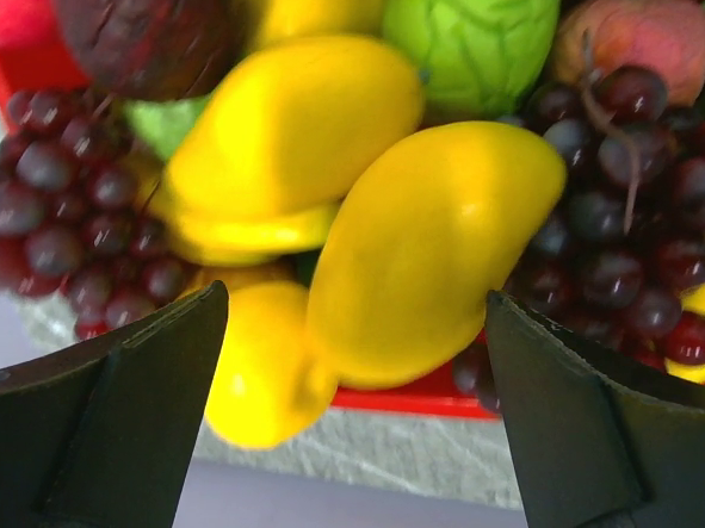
In the camera image, which side of the red apple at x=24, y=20, right or left, is the one farther from the gripper? Answer: left
With image rows numbered from the top starting at zero, is the row number of the yellow mango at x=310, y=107 larger than that of the yellow fruit at x=432, y=229? Answer: no
Splitting the image with a vertical line between the yellow mango and the red apple, is the red apple in the right or left part? Answer: left
If a robot misplaced the yellow mango onto the yellow fruit at x=432, y=229's location, which direction in the image fixes it, right or left? Answer: left
